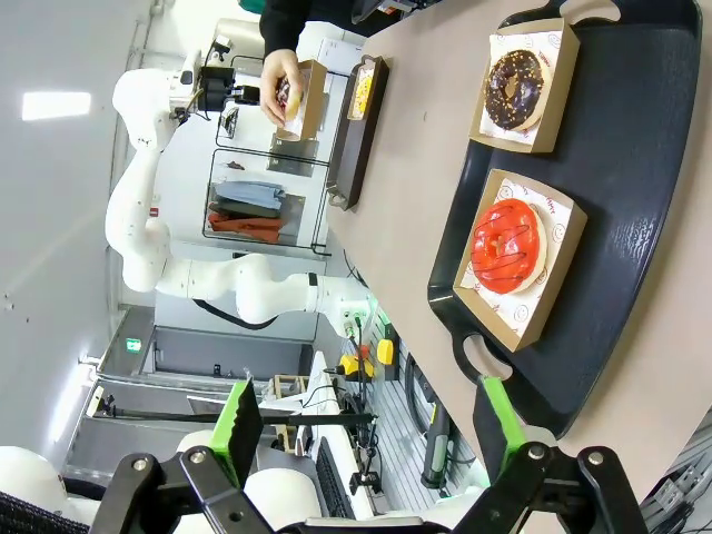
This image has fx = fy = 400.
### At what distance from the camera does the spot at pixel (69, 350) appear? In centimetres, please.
The camera is 293.2 cm from the spot at pixel (69, 350).

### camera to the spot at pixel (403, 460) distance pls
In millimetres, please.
874 mm or so.

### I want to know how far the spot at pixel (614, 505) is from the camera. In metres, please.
0.066 m, roughly.

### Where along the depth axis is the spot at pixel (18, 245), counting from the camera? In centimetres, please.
194.6 cm from the camera.

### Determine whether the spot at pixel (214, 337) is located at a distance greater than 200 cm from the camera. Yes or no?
yes

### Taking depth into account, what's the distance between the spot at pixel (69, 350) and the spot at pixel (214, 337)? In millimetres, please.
Straight line: 2032 mm.

